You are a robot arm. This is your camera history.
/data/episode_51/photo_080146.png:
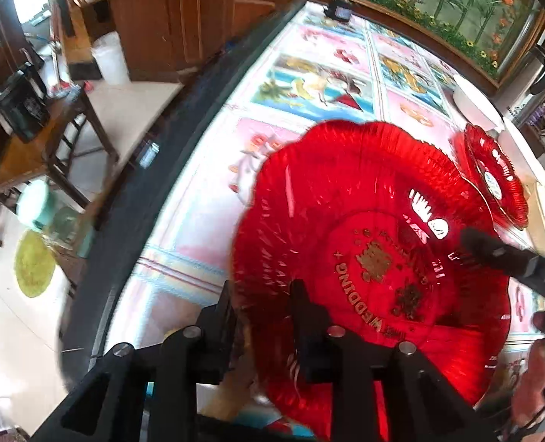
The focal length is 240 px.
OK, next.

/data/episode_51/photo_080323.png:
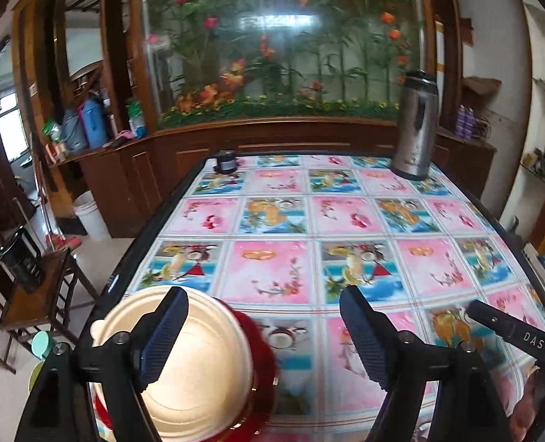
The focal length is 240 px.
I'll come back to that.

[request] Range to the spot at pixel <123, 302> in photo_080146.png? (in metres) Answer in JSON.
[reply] {"estimate_m": 0.114}
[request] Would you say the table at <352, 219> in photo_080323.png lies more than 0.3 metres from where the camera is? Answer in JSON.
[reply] {"estimate": true}
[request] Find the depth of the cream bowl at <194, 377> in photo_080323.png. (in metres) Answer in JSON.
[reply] {"estimate_m": 0.181}
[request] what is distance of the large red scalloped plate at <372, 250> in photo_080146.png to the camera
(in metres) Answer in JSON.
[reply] {"estimate_m": 0.149}
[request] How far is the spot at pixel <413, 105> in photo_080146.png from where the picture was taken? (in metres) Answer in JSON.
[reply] {"estimate_m": 0.249}
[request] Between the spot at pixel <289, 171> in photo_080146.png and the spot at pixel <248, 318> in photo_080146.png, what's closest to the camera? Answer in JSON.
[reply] {"estimate": "spot at pixel <248, 318> in photo_080146.png"}
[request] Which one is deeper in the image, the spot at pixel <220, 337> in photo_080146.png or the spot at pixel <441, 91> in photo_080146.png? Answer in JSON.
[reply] {"estimate": "spot at pixel <441, 91> in photo_080146.png"}
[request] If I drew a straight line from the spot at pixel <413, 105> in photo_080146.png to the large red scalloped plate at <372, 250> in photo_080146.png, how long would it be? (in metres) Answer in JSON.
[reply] {"estimate_m": 0.235}
